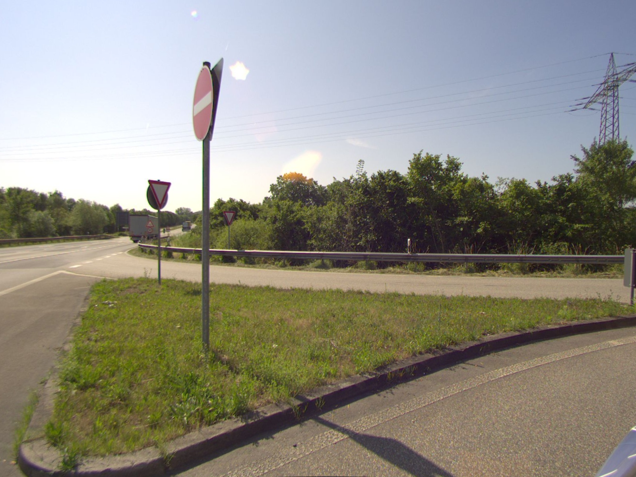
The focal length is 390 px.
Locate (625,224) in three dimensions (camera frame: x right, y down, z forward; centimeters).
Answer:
(2004, -88, 2521)

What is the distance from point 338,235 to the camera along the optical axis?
2431cm

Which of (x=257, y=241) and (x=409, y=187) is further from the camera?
(x=257, y=241)

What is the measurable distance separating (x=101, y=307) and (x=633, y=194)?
98.1 ft

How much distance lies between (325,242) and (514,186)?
11.4m

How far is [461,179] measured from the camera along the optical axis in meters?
24.0

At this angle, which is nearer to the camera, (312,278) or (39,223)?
(312,278)

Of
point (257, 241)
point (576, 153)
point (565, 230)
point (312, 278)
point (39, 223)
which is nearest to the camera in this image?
point (312, 278)

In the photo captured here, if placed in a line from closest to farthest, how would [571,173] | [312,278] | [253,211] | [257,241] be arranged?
[312,278] < [571,173] < [257,241] < [253,211]

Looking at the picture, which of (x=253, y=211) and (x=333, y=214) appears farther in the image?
(x=253, y=211)

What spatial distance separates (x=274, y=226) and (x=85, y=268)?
12942 mm

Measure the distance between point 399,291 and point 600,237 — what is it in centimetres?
2099

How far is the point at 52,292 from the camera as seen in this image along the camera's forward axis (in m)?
10.00

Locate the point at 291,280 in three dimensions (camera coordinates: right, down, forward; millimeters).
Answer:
(-863, 1323, 13135)

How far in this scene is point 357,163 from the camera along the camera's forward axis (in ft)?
71.3

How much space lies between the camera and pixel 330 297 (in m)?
8.67

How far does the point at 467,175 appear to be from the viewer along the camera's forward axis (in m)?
23.8

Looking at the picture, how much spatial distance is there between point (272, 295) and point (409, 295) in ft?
10.2

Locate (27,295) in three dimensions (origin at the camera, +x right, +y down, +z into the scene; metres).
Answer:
(-6.83, 1.29, 9.46)

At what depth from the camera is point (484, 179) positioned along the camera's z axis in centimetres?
2175

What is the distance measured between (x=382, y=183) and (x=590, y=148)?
49.1 feet

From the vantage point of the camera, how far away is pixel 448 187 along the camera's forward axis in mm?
23341

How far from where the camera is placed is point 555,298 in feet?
30.3
